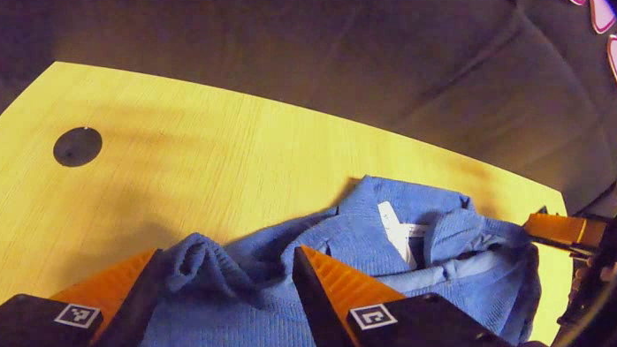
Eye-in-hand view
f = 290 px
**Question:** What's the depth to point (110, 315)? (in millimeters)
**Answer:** 68 millimetres.

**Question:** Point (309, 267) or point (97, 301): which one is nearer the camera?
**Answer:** Point (97, 301).

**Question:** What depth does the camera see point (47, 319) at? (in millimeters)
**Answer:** 49 millimetres.

